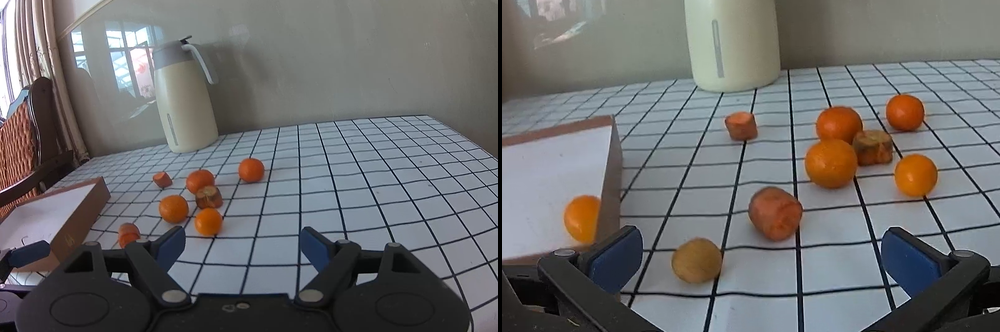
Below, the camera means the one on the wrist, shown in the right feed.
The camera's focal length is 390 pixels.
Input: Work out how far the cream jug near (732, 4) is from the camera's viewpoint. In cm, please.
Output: ~49.1 cm.
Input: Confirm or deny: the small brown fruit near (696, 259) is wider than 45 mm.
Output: No.
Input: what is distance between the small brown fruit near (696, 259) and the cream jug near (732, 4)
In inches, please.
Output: ~15.0 in.
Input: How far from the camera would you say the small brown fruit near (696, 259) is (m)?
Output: ~0.198 m.
